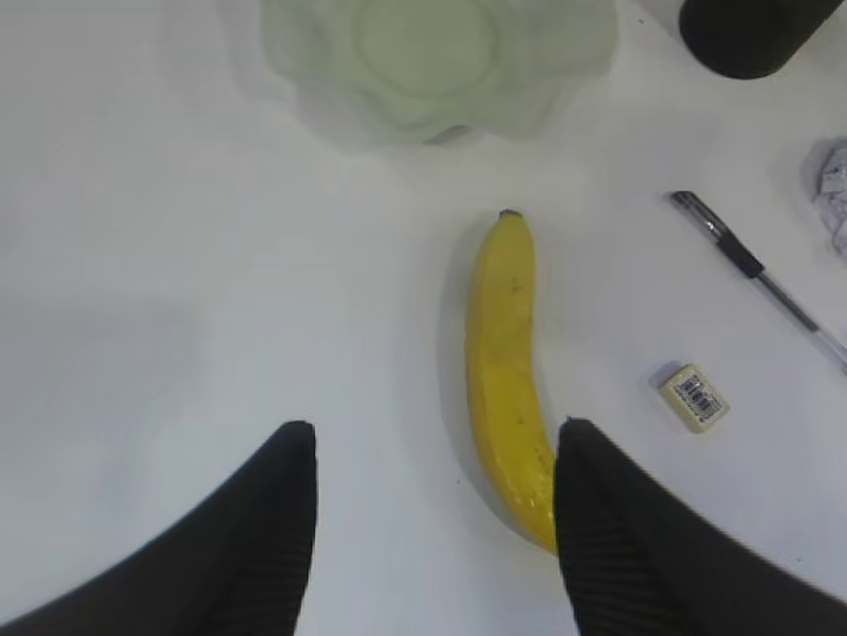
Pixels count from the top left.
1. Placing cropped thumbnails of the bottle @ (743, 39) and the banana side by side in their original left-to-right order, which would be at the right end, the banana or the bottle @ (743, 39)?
The bottle.
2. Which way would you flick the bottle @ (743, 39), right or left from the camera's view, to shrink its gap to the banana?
Left.
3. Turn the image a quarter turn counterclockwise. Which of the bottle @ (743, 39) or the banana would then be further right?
The banana.
